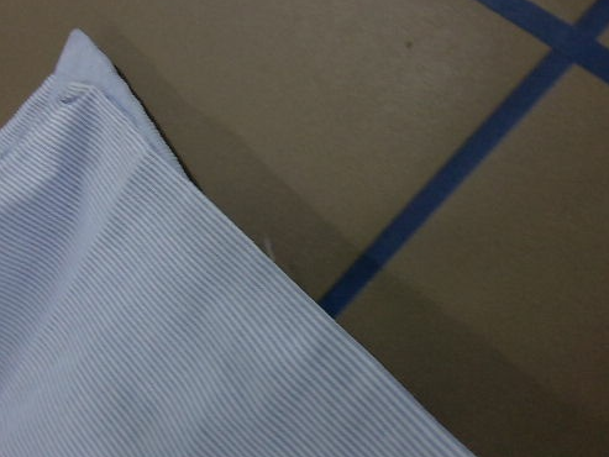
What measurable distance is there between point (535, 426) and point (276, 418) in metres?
0.095

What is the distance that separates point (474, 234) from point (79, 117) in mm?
211

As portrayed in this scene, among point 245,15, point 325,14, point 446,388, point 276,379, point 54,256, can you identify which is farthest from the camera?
point 54,256

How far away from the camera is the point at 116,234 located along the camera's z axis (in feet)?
0.906

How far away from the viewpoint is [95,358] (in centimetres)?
27.0

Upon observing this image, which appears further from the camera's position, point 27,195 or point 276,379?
point 27,195

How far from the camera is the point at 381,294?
0.729ft

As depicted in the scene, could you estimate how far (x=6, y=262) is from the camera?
314 mm

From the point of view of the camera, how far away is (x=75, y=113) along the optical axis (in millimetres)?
302

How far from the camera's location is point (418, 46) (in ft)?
0.764

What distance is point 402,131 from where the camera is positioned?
0.230 metres

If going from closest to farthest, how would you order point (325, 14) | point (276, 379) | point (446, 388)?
point (446, 388), point (276, 379), point (325, 14)

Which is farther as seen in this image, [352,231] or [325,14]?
[325,14]

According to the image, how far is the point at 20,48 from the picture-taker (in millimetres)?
350

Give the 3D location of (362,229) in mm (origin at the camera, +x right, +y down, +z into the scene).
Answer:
(23, 0, 230)

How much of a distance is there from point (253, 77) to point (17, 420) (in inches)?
8.18

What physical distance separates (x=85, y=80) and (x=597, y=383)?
0.275m

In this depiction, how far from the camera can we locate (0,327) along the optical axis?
1.008 ft

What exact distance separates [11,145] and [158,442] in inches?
7.75

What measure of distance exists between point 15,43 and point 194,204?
198 millimetres

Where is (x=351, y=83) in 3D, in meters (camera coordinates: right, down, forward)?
(0.020, -0.062, 0.244)

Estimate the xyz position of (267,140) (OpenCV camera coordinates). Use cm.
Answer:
(-1.7, -4.0, 25.8)
